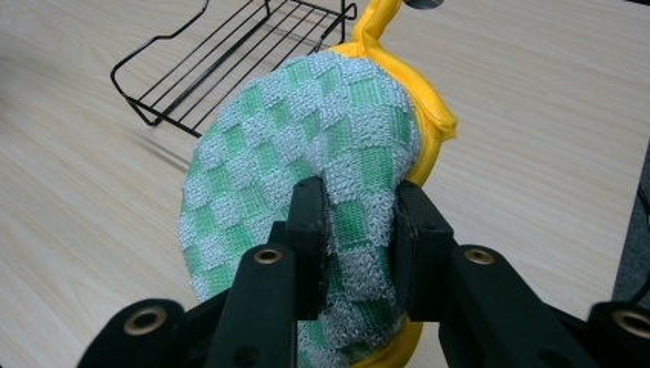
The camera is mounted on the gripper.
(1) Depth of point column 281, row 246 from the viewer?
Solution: Roughly 2.9 inches from the viewpoint.
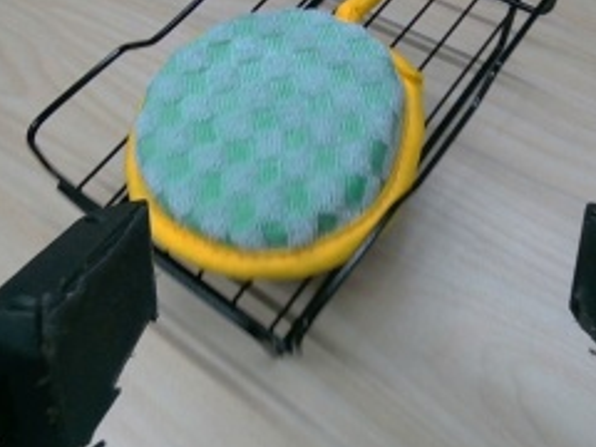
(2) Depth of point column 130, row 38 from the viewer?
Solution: Roughly 12.4 inches from the viewpoint.
